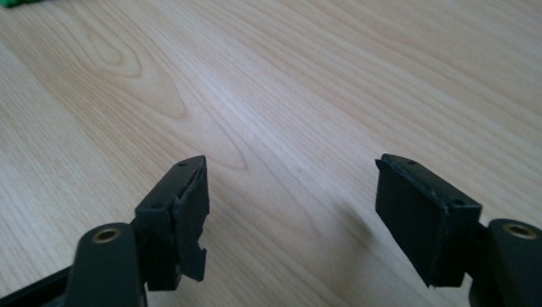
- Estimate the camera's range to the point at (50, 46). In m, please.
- about 0.148 m
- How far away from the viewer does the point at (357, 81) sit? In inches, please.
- about 5.9 in
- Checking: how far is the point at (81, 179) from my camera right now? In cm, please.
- about 11.5 cm
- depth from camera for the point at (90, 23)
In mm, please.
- about 158 mm
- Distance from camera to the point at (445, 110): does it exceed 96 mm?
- yes
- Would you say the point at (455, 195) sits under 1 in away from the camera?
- no
